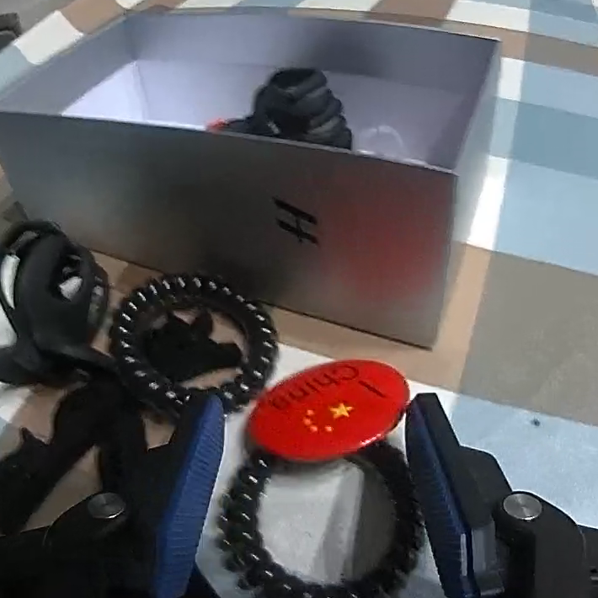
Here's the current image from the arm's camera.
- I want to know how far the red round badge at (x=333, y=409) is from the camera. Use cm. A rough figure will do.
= 12
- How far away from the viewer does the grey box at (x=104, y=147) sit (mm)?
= 152
